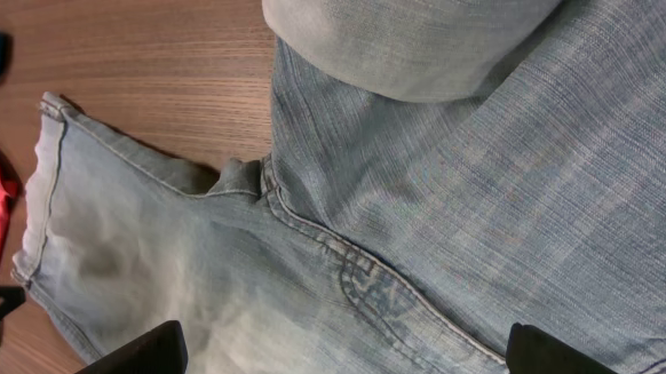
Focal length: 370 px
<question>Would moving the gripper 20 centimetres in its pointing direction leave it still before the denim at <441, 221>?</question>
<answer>no</answer>
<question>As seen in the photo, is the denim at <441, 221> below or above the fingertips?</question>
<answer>above</answer>
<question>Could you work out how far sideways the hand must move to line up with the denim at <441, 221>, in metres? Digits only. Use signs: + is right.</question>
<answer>0.045</answer>
